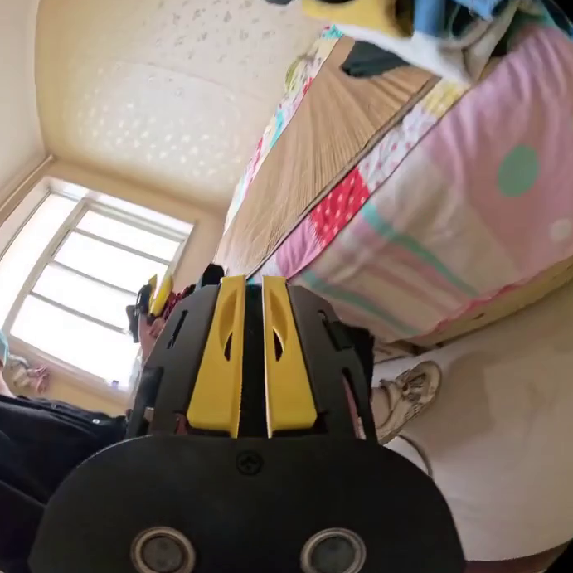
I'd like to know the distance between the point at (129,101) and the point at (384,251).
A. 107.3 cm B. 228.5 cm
B.
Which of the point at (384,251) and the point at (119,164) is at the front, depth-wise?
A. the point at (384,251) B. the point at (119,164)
A.
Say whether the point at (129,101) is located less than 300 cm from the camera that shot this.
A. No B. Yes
B.
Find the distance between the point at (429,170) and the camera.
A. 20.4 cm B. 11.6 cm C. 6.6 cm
A.
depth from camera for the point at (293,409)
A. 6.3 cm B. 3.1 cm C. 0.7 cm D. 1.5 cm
A.
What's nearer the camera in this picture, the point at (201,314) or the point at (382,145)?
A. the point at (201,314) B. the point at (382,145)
A.
